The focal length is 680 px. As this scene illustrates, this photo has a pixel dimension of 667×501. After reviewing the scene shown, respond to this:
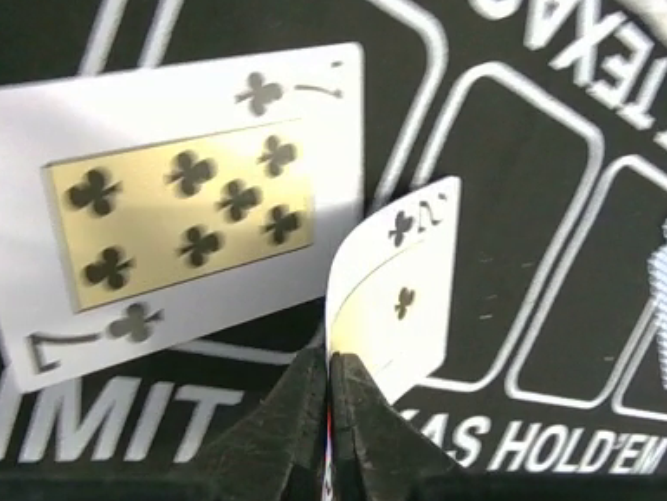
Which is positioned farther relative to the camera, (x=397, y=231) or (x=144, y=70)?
(x=397, y=231)

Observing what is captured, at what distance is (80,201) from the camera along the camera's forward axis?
0.136 metres

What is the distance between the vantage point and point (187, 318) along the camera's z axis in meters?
0.159

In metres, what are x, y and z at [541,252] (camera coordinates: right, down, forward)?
(0.068, 0.001, 0.222)

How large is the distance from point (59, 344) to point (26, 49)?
0.060 meters

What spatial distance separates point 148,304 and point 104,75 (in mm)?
50

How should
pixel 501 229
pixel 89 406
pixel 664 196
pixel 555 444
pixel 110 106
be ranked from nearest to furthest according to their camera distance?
pixel 110 106
pixel 89 406
pixel 501 229
pixel 664 196
pixel 555 444

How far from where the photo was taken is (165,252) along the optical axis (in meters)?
0.150

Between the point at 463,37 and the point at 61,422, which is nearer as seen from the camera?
the point at 61,422

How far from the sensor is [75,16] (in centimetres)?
12.4

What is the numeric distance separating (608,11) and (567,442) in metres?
0.170

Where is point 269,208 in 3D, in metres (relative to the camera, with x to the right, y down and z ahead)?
(-0.015, -0.010, 0.160)

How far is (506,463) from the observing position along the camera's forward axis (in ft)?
0.850

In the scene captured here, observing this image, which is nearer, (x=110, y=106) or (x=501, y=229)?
(x=110, y=106)

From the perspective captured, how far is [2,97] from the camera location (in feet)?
0.401

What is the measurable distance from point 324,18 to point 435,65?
0.035 metres

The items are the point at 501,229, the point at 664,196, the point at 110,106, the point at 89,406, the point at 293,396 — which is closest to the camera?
the point at 293,396

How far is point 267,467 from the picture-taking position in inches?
3.21

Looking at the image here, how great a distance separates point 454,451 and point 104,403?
13.0 cm

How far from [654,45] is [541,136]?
0.052m

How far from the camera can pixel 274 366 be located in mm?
178

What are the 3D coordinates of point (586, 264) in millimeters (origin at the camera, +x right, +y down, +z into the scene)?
(89, 5, 239)

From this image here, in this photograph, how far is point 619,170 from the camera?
0.230m
